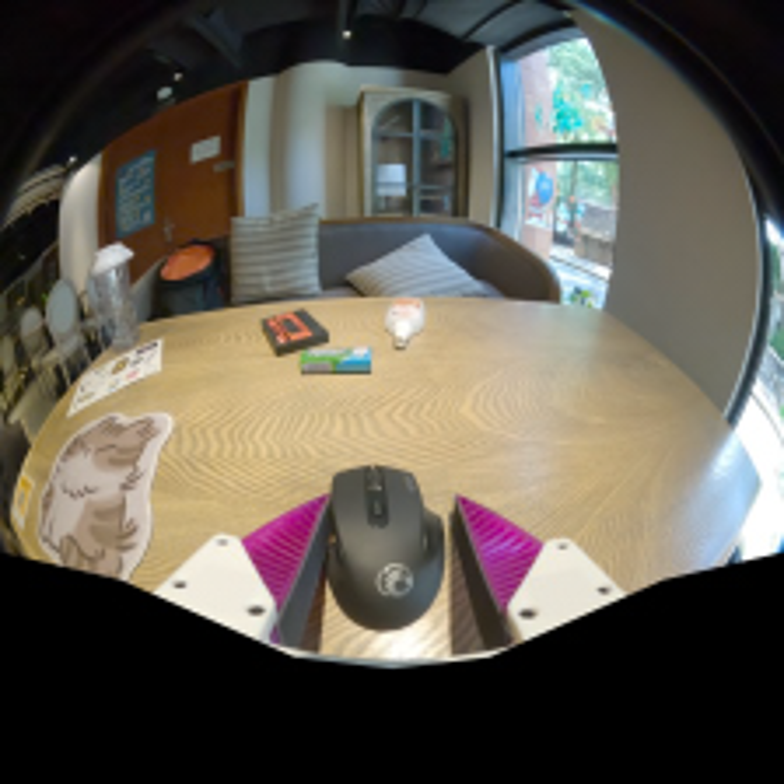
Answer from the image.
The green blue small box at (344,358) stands 21 mm high.
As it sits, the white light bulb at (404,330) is 20 mm tall.
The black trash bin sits 1024 mm from the camera.
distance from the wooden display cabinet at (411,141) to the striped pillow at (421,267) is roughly 1457 mm
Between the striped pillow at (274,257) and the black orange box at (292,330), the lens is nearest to the black orange box.
